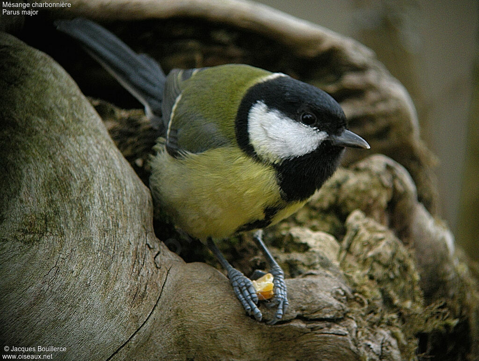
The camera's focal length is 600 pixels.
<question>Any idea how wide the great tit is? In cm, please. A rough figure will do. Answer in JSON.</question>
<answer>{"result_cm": 6}</answer>
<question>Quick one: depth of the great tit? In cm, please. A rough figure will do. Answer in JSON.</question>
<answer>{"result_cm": 19}</answer>
